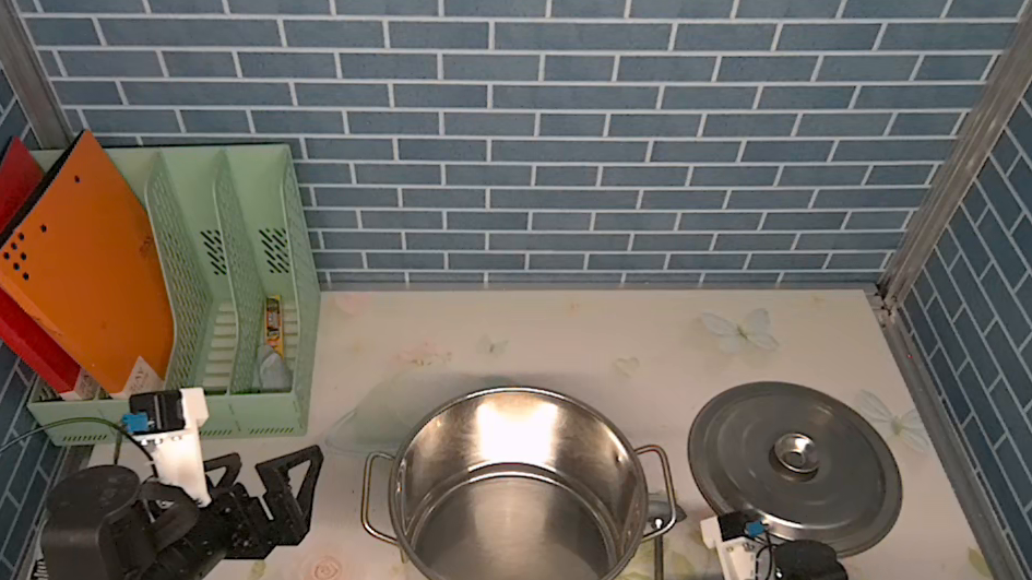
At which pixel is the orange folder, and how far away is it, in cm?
(92, 274), 101.7 cm
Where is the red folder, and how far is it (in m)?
(18, 174), 0.917 m
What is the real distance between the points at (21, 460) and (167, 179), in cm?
39.0
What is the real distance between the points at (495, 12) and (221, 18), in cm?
31.8
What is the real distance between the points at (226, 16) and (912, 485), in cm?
101.7
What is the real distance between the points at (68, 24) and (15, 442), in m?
0.50
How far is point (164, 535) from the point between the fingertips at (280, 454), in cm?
14.2
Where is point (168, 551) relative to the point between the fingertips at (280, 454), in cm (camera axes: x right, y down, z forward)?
-4.6, 5.3, -13.2
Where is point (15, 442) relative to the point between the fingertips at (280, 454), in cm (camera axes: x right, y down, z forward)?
-38.6, 1.8, 26.6
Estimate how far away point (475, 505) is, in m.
0.96
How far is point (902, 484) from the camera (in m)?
1.02
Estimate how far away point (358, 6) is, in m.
0.93
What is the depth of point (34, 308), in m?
0.87
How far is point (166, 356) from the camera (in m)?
1.03
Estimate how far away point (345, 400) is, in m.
1.10
